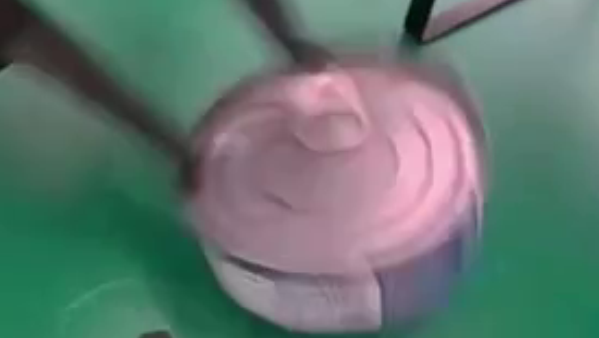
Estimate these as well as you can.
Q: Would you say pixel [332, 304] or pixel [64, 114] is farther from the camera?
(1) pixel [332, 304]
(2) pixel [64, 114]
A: (2)
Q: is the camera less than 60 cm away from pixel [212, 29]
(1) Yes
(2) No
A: (1)
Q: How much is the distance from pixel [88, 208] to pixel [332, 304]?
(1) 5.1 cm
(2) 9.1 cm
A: (2)
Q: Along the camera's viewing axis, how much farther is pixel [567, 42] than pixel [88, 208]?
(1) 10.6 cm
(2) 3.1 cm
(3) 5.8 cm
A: (1)
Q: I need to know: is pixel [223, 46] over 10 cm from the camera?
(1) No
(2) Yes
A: (2)
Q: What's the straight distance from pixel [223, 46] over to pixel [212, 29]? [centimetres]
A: 1.2 cm.
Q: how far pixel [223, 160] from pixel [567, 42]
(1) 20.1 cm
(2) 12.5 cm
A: (1)
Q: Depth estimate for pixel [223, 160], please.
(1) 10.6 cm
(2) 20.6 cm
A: (2)
